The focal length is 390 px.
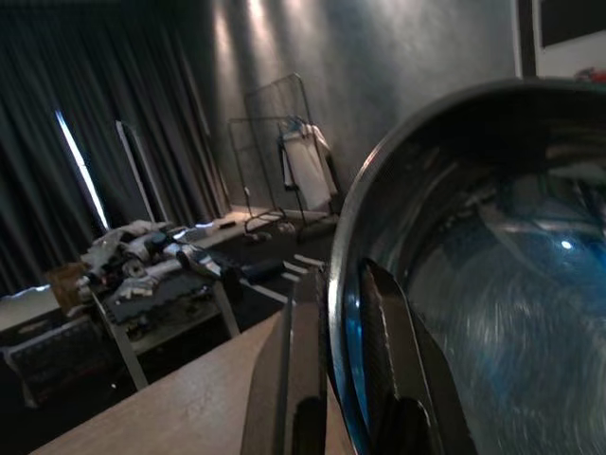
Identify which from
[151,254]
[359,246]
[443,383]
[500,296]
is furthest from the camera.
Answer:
[151,254]

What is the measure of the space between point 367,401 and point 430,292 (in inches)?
2.54

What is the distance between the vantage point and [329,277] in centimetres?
9.0

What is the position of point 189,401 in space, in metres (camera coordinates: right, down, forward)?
(-0.126, 0.191, 0.420)

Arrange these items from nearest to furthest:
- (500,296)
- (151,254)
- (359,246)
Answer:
(359,246), (500,296), (151,254)

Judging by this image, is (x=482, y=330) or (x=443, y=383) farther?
(x=482, y=330)

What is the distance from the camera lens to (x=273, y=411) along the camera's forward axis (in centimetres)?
6.9

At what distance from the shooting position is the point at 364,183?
101mm

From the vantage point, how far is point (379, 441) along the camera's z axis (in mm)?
70

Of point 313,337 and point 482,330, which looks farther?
point 482,330

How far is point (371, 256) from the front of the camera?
4.40 inches

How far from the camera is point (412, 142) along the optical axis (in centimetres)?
10.8

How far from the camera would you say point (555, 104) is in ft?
0.412

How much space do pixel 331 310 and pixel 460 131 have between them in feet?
0.236

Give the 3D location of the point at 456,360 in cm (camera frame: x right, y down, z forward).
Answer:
(4.5, 4.0, 11.5)

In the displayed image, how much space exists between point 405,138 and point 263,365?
2.69 inches

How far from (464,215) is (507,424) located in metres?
0.069

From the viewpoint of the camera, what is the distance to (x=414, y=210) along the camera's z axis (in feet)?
0.422

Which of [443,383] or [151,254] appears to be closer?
[443,383]

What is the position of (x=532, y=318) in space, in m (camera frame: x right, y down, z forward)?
(0.075, 0.031, 0.129)

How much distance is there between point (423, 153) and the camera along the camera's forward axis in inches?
4.48
